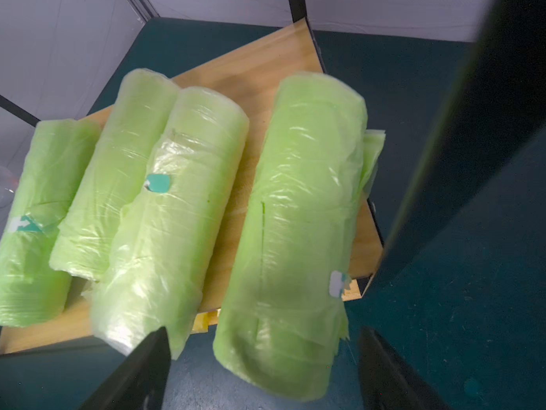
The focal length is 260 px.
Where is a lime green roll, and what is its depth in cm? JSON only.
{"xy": [148, 295], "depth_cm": 12.9}
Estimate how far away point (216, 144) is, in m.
0.157
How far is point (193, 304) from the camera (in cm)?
14.1
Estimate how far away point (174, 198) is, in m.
0.144
